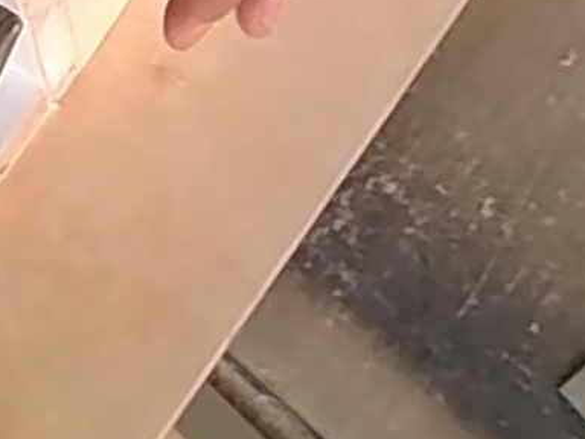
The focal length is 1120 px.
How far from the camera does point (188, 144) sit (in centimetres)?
37.1

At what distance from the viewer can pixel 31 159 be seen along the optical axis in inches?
14.46

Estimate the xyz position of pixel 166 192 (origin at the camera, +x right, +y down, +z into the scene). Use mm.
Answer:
(-41, -9, 365)

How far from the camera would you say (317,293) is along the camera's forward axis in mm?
382

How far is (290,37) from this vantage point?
1.269 feet

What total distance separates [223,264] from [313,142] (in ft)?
0.173

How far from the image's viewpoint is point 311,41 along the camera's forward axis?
387 millimetres

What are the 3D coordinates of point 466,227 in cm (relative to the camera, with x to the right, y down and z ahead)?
(6.0, 0.3, 39.6)

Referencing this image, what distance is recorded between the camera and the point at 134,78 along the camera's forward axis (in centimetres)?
38.0

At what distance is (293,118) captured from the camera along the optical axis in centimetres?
37.8

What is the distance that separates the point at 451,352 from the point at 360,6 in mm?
123

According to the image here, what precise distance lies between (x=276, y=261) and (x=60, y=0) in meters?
0.106

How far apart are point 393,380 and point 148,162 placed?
0.108 metres

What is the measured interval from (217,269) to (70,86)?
0.267ft

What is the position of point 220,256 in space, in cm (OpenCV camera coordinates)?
(-2.3, 1.2, 35.8)

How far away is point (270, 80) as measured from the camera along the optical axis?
38.3cm

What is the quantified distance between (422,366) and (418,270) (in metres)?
0.033

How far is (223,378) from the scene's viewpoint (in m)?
1.137
